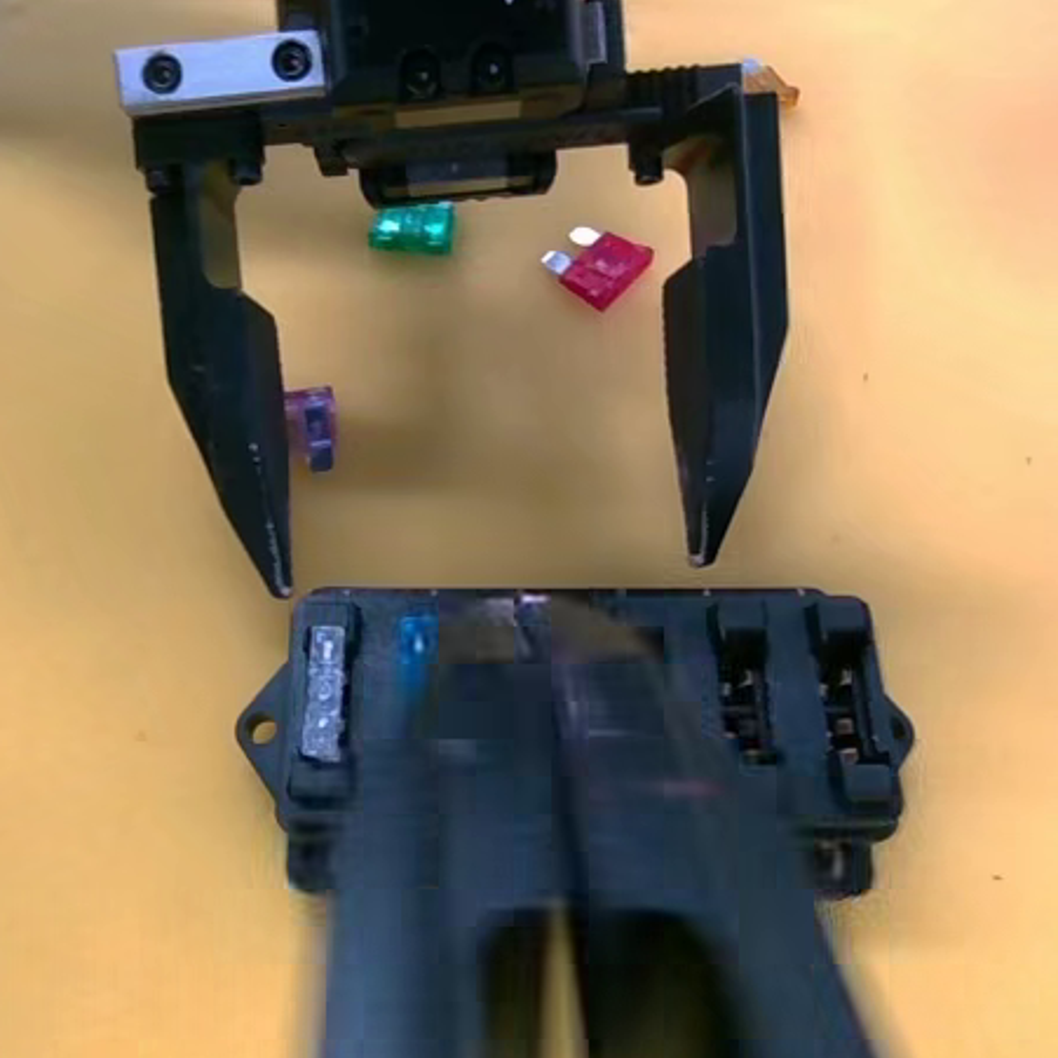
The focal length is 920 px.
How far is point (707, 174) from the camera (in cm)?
15.0
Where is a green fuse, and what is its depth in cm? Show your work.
Pixel: (404, 228)
Endpoints: (371, 228), (453, 228)
Size in pixels = 453 - 371 = 82 px
Actual size ≈ 1.8 cm
Distance = focal length * actual size / size in pixels = 920 * 1.8 / 82 = 20.2 cm
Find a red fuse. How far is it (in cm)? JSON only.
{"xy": [613, 259], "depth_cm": 19.7}
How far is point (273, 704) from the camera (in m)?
0.150
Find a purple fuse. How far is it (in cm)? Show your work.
Pixel: (310, 409)
Endpoints: (307, 391), (319, 472)
Size in pixels = sqrt((319 - 307)^2 + (472 - 391)^2) = 82 px
Actual size ≈ 1.6 cm
Distance = focal length * actual size / size in pixels = 920 * 1.6 / 82 = 18.0 cm
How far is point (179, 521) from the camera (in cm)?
17.5
